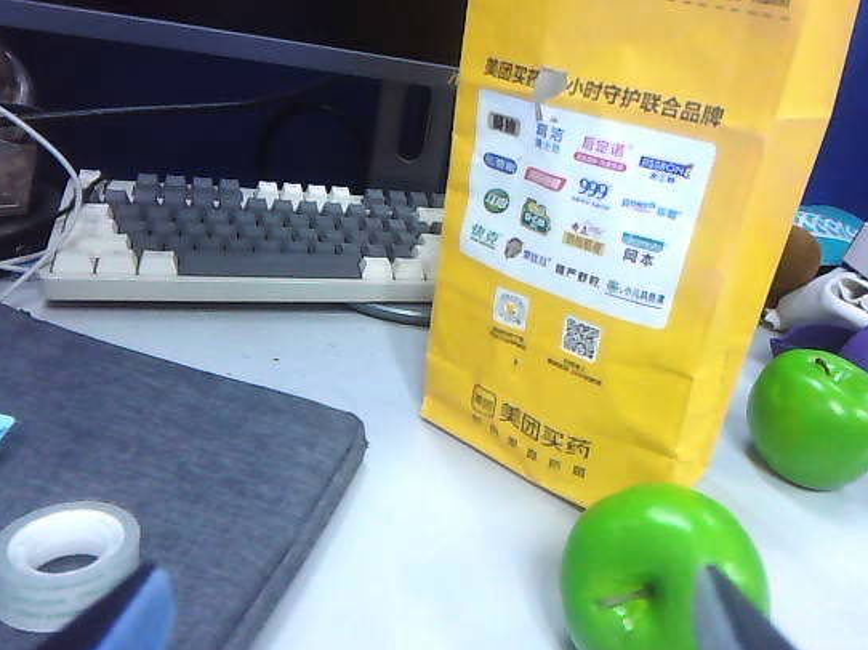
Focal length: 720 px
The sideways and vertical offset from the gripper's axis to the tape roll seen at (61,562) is 15 cm to the left and 14 cm down.
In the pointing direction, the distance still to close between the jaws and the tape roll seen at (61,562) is 12 cm.
